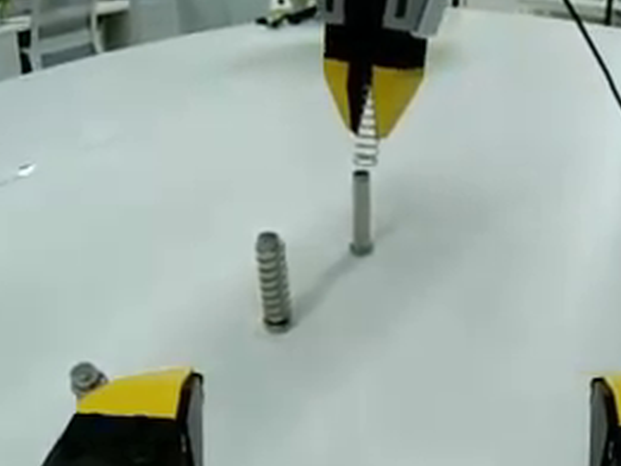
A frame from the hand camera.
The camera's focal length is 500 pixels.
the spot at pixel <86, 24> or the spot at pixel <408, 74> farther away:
The spot at pixel <86, 24>.
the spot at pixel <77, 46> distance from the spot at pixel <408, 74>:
3098 mm.
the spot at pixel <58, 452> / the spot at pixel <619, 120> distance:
693 mm.
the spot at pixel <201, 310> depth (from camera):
303 mm.
